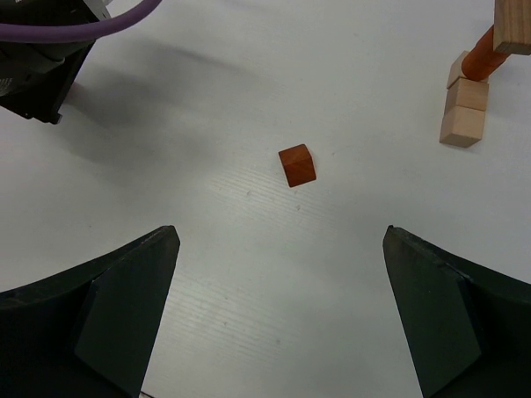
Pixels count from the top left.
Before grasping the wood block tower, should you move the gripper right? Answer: Yep.
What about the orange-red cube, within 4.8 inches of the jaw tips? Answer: Nope.
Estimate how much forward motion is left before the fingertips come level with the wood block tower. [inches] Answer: Roughly 7.4 inches.
